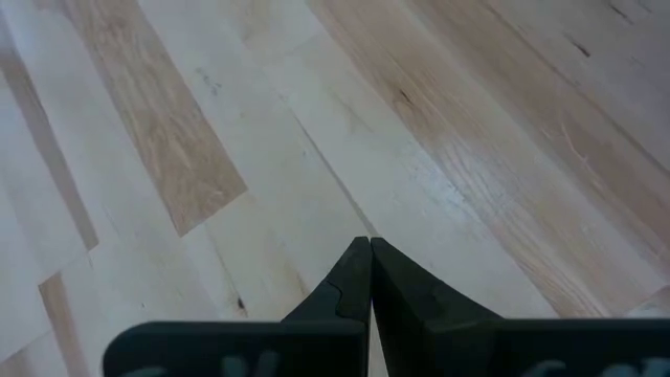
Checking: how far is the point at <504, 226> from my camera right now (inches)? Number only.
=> 6.2
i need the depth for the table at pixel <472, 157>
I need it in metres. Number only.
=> 0.167
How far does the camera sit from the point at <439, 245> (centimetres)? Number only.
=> 16.1
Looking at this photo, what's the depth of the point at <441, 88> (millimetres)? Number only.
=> 178
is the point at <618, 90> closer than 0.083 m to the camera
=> nope
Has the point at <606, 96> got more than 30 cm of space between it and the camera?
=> nope
